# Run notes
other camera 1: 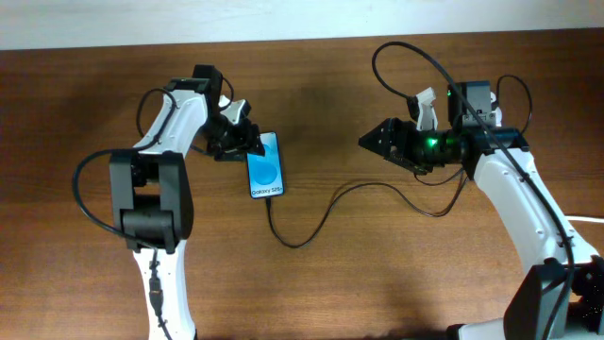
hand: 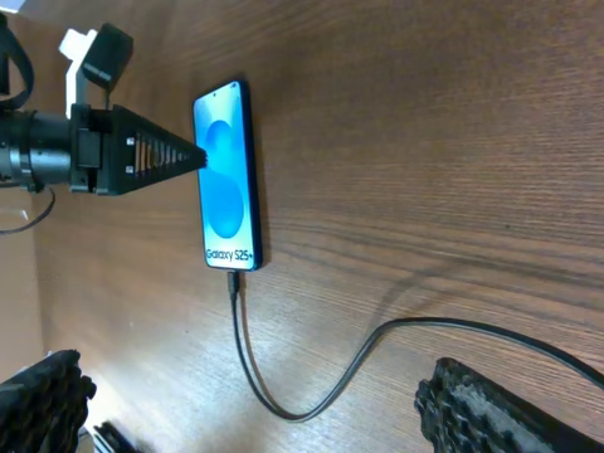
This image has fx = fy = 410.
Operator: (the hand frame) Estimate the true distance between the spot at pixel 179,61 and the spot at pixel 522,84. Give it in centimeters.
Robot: 31.8
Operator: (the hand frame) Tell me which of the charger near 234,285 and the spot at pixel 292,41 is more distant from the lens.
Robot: charger near 234,285
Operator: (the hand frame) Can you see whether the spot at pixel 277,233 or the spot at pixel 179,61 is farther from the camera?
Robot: spot at pixel 179,61
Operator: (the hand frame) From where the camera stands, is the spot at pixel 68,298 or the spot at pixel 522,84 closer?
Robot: spot at pixel 522,84
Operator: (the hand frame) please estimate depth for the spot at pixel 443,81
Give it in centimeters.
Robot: 23.2
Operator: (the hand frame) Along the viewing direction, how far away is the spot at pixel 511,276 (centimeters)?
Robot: 21.7
